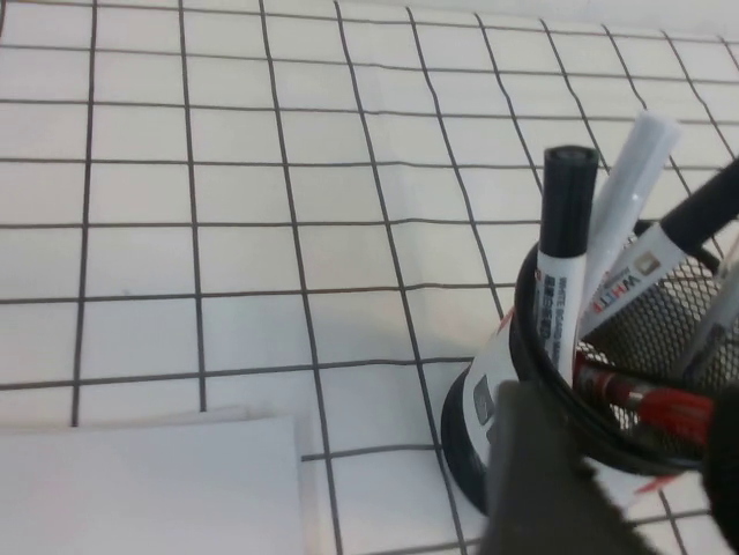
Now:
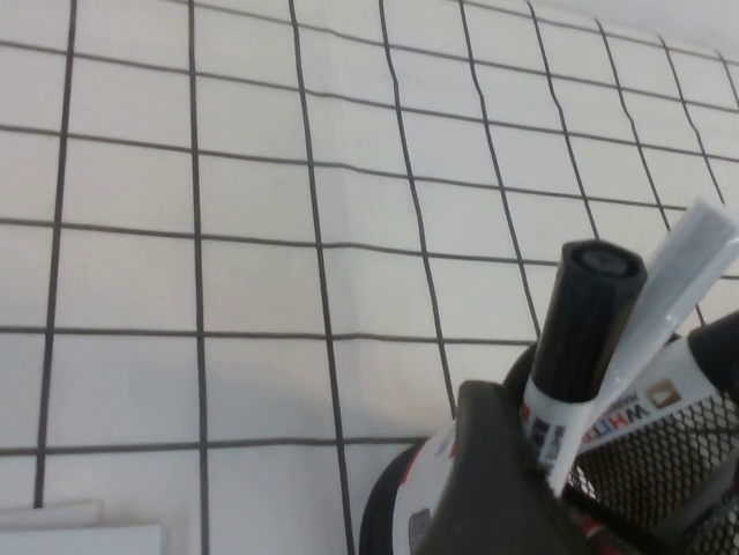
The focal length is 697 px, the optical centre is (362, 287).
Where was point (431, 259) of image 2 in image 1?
[478, 226]
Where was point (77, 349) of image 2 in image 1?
[218, 307]
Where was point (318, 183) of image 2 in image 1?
[381, 177]
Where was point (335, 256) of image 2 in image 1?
[400, 229]
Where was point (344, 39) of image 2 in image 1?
[390, 69]
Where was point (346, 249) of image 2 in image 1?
[409, 223]
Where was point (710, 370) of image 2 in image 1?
[675, 237]
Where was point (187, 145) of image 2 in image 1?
[279, 160]
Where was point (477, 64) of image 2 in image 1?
[501, 73]
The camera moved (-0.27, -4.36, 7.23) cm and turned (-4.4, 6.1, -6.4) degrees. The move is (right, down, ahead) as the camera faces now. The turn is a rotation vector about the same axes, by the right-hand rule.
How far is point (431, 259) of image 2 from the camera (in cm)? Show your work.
Same point in image 1: (478, 226)
Lens distortion: small
Without the rotation = (478, 226) rotated by (4.4, -6.1, 6.4) degrees = (413, 182)
Disparity in y = 182 - 259 = -77 px
Pixels from centre = 182 - 287 = -105 px
Depth = (focal length × move down - pixels from centre × move ahead) / disparity = (697 × (-4.36) - (-105) × 7.23) / (-77) = (-3038.92 - (-759.15)) / (-77) = -2279.77 / (-77) = 29.6 cm
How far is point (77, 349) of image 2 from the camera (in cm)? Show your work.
Same point in image 1: (218, 307)
Lens distortion: small
Without the rotation = (218, 307) rotated by (4.4, -6.1, 6.4) degrees = (140, 232)
Disparity in y = 232 - 349 = -117 px
Pixels from centre = 232 - 287 = -55 px
Depth = (focal length × move down - pixels from centre × move ahead) / disparity = (697 × (-4.36) - (-55) × 7.23) / (-117) = (-3038.92 - (-397.65)) / (-117) = -2641.27 / (-117) = 22.6 cm
